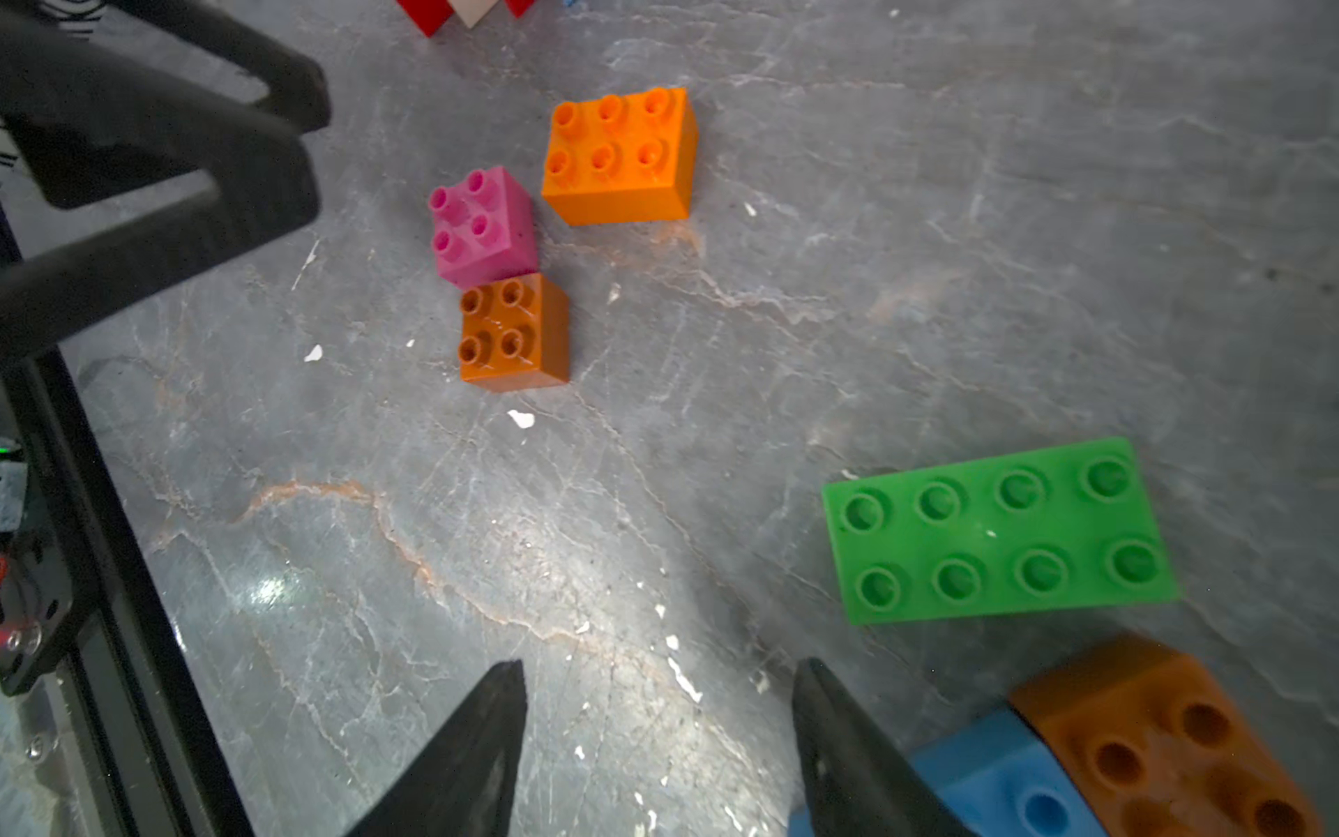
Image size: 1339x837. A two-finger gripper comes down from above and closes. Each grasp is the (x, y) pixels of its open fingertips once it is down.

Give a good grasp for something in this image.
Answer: [[446, 377], [612, 323]]

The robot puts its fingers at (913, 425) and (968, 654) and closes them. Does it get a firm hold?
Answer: Yes

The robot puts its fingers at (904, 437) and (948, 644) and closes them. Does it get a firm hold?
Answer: Yes

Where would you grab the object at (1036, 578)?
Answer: [[937, 420], [992, 652]]

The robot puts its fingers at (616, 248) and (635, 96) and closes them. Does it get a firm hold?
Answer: Yes

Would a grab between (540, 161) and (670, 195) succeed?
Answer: No

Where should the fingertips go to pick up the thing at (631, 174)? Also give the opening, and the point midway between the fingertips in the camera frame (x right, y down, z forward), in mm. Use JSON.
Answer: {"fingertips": [[613, 264], [651, 81]], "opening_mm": 65, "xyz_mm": [-8, -81, 166]}

